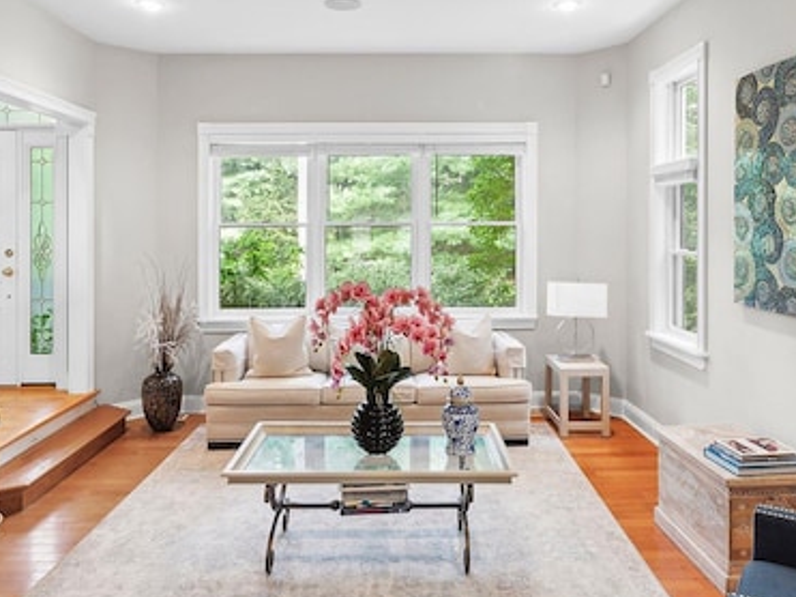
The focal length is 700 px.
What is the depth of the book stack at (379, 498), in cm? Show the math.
Edges: (339, 500), (409, 499)
True span ~ 30.2 cm
Span in the image = sqrt((409 - 339)**2 + (500 - 499)**2) = 70 px
Distance from the camera = focal length * true span / span in the image = 700 * 30.2 / 70 = 302.0 cm
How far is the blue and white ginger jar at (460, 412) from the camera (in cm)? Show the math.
Edges: (460, 377), (460, 457)
True span ~ 36.9 cm
Span in the image = 457 - 377 = 80 px
Distance from the camera = focal length * true span / span in the image = 700 * 36.9 / 80 = 322.9 cm
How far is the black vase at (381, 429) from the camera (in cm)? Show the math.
Edges: (375, 396), (375, 455)
True span ~ 27.0 cm
Span in the image = 455 - 396 = 59 px
Distance from the camera = focal length * true span / span in the image = 700 * 27.0 / 59 = 320.3 cm
